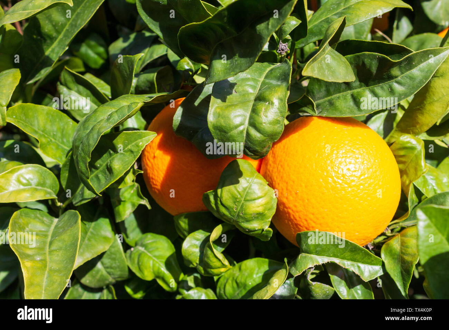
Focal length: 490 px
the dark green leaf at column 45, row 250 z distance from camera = 11.3 in.
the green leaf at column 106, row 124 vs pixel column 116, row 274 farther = Pixel column 116, row 274.
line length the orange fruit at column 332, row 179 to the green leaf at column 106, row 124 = 5.0 in.
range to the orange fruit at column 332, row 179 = 10.6 in.
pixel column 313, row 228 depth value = 10.9 in.
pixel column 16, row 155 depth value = 13.1 in.
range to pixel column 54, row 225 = 12.3 in.
